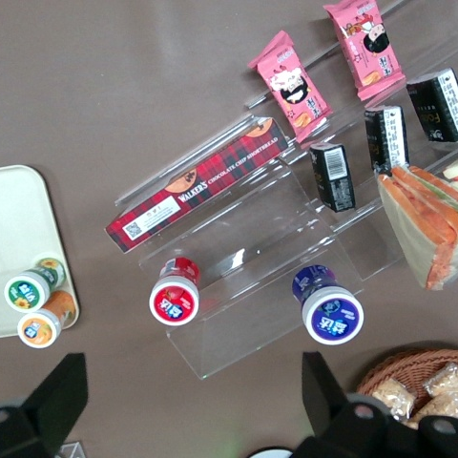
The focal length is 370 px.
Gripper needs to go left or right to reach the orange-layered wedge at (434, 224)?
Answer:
right
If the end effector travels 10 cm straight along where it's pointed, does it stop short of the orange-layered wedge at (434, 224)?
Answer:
yes
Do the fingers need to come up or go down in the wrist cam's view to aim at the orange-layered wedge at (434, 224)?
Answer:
up
